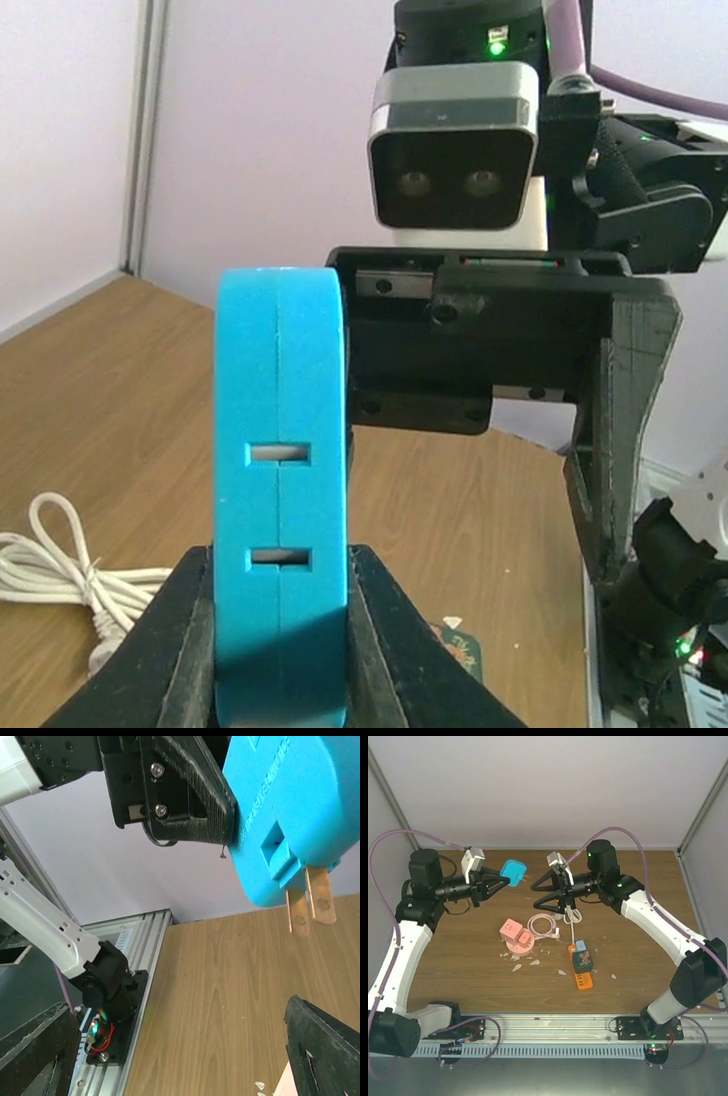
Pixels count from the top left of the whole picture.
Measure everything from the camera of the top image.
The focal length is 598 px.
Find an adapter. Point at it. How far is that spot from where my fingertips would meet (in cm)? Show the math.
Where the fingertips would meet: at (283, 583), depth ≈ 9.5 cm
Adapter: at (281, 502), depth ≈ 7.2 cm
Ahead = object depth − fingertip depth = 7.2 − 9.5 = -2.3 cm
Right of the fingertips ≈ 0.0 cm
Down from the fingertips ≈ -1.8 cm
Straight-line distance = √(ahead² + right² + down²) = √((-2.3)² + 0.0² + (-1.8)²) = 2.9 cm
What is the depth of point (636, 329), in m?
0.17
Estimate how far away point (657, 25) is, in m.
0.57
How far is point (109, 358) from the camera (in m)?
0.74
